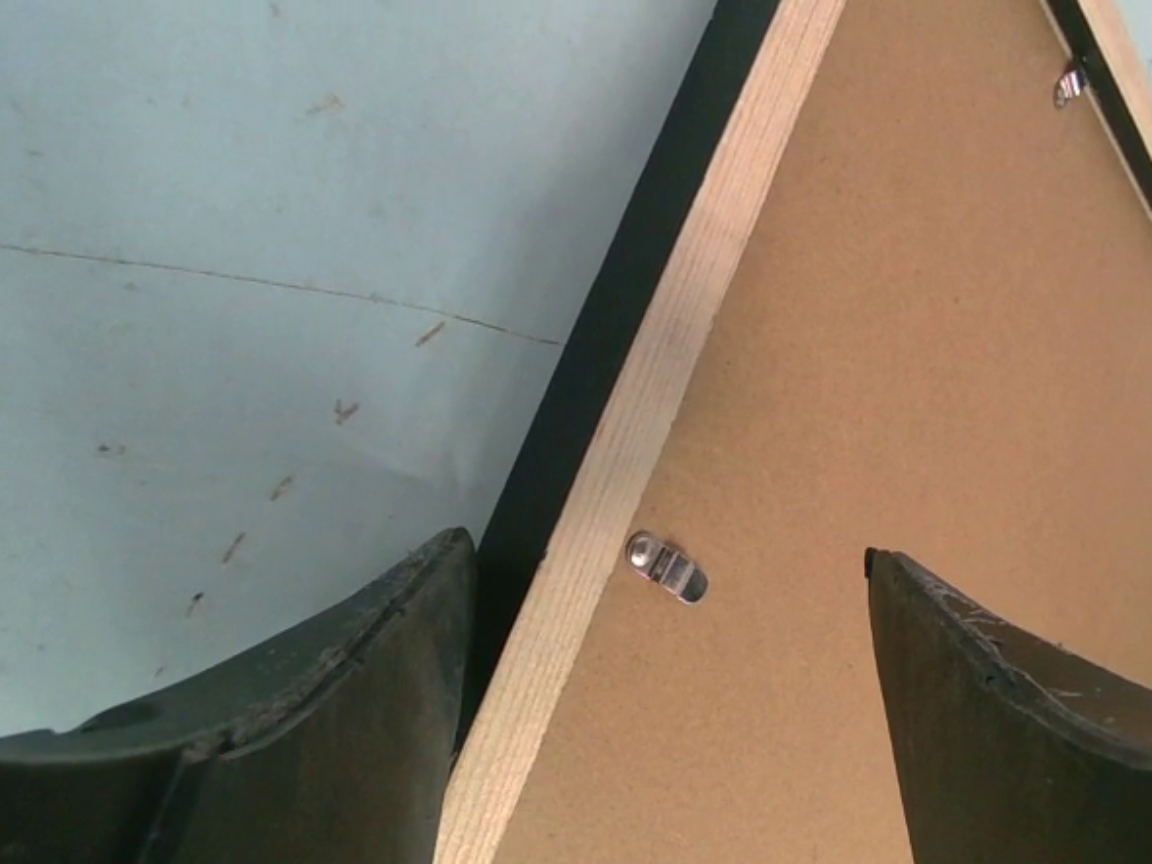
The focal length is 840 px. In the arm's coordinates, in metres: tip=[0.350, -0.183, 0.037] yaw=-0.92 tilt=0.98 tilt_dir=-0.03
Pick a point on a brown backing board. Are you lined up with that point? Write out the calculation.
Brown backing board: pixel (957, 391)
Where the gripper would land if it went straight down: (613, 549)
Gap right in the image ≈ 0.126 m
Gap up in the image ≈ 0.023 m
Image right, in the arm's axes = (cos(yaw), sin(yaw)) = (cos(-0.92), sin(-0.92)) = (0.606, -0.796)
Image up, in the arm's axes = (-sin(yaw), cos(yaw)) = (0.796, 0.606)
Move = gap right × image right + gap up × image up = 0.126 × (0.606, -0.796) + 0.023 × (0.796, 0.606) = (0.095, -0.086) m
New position = tip + move = (0.350, -0.183) + (0.095, -0.086) = (0.445, -0.269) m
Distance to move = √(0.095² + (-0.086)²) = 0.128 m
Lined up (within 0.02 m)? 0.128 ≥ 0.02, so no
